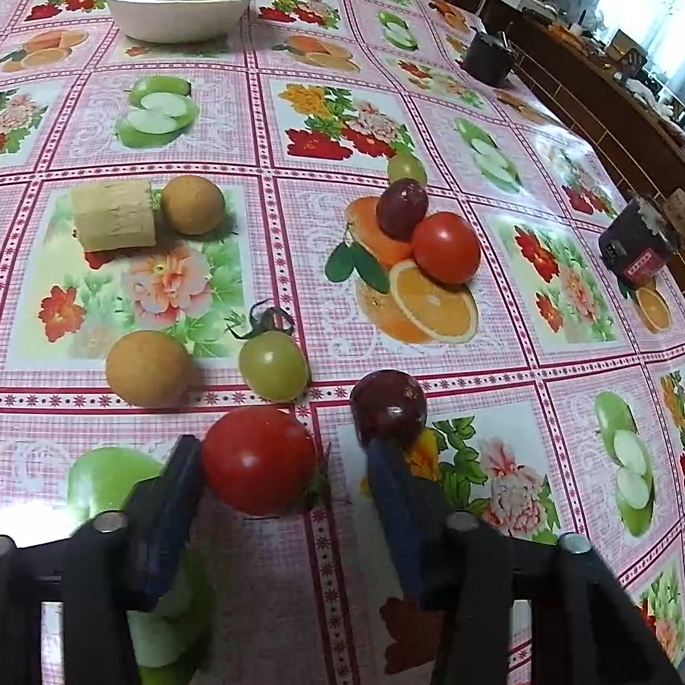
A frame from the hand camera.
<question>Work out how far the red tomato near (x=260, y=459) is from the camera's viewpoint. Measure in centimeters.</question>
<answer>10 cm, roughly.</answer>
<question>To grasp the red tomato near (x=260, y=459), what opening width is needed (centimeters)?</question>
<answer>3 cm or so.</answer>
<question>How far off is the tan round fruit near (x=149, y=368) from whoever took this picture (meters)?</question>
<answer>The depth is 0.12 m.</answer>
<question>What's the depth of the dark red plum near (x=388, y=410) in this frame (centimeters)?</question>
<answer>Roughly 12 cm from the viewpoint.</answer>
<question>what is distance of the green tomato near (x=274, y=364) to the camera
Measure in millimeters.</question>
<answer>128 mm from the camera.</answer>
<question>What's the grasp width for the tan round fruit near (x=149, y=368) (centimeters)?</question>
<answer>I'd estimate 3 cm.</answer>
